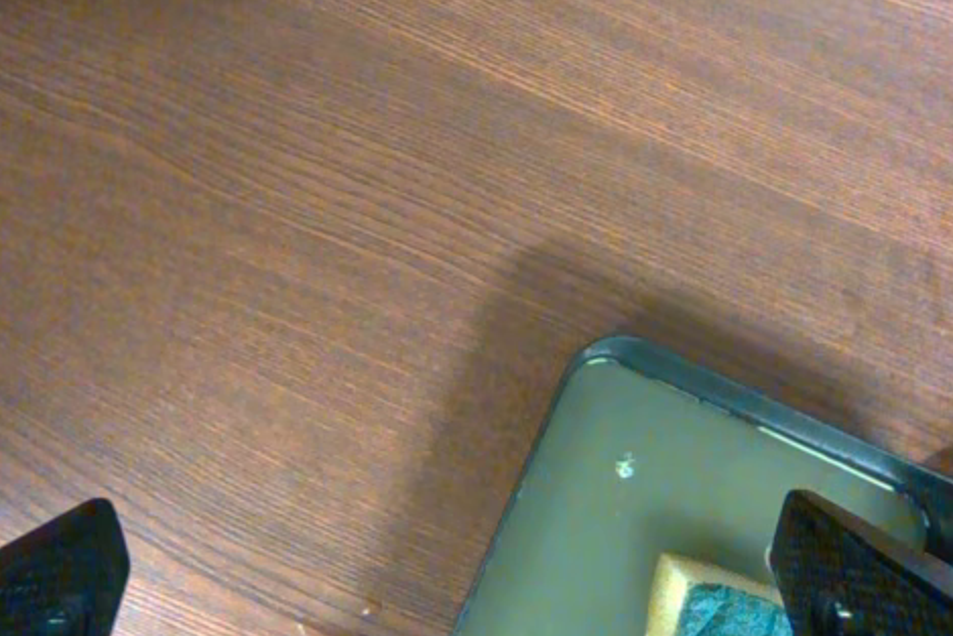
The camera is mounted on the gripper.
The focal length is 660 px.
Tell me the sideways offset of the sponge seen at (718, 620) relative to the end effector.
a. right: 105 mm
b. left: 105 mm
a

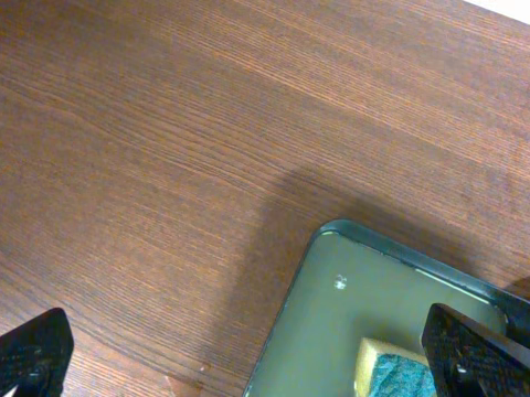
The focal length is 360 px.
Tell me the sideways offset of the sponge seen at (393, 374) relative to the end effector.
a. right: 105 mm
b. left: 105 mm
a

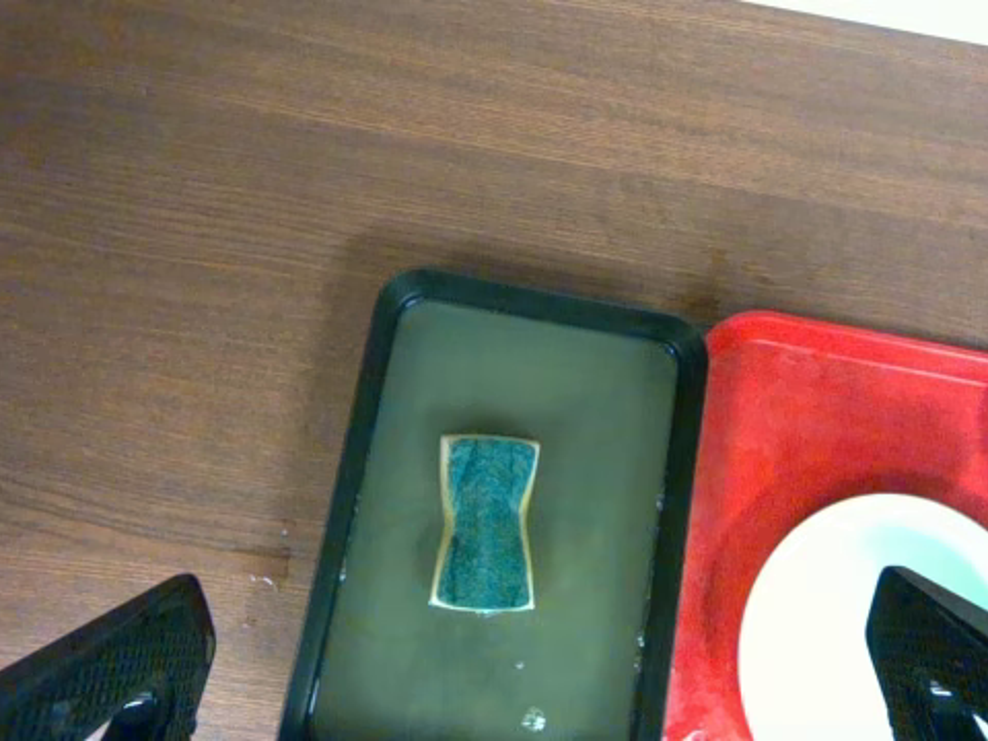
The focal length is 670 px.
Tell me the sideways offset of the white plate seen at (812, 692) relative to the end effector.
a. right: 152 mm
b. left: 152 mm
a

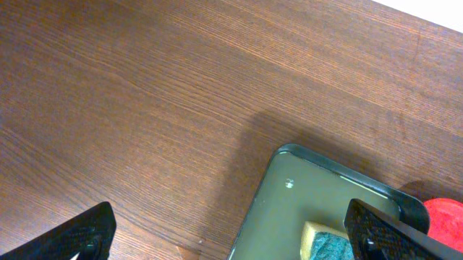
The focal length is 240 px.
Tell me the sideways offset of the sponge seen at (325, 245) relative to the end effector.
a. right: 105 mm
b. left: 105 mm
a

